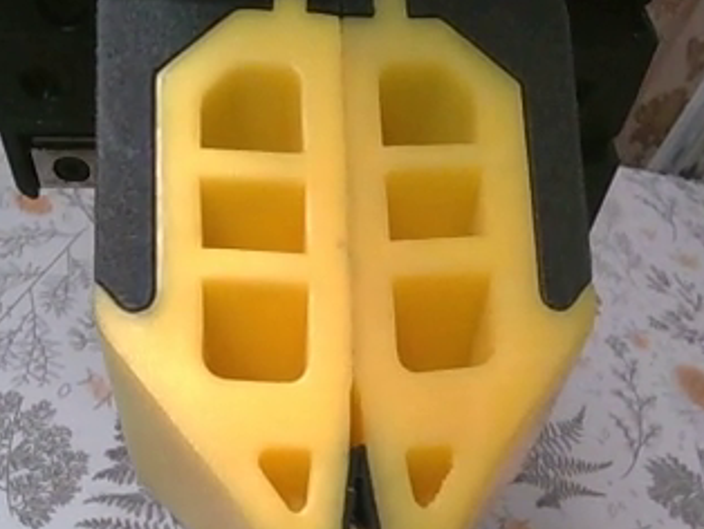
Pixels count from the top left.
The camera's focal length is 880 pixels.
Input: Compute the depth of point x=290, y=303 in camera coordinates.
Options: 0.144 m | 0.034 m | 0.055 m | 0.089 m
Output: 0.089 m
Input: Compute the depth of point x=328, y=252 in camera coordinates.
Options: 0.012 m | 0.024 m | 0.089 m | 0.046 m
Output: 0.089 m
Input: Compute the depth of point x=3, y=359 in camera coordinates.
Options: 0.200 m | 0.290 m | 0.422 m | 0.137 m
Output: 0.422 m
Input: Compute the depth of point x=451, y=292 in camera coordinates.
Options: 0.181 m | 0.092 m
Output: 0.092 m
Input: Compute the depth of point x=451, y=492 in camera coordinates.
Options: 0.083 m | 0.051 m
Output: 0.083 m
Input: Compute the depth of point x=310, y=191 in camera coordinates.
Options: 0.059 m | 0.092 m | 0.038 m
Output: 0.092 m
